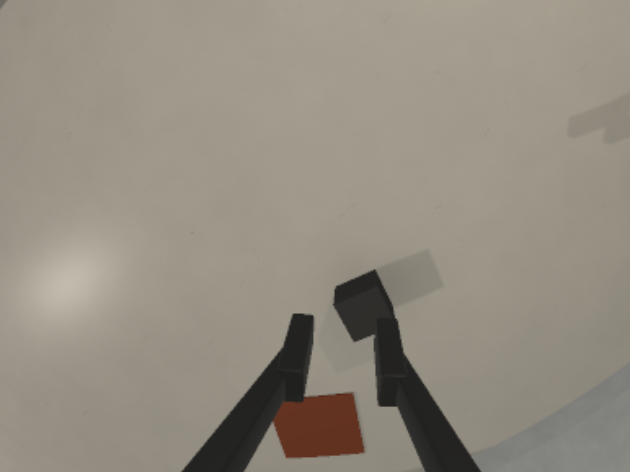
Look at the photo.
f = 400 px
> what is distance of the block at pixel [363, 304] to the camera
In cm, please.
27.1 centimetres
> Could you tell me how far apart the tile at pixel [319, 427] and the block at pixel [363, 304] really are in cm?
15.6 centimetres
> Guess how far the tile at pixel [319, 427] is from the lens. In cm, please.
34.6 centimetres
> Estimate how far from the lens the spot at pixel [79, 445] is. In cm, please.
40.5 centimetres
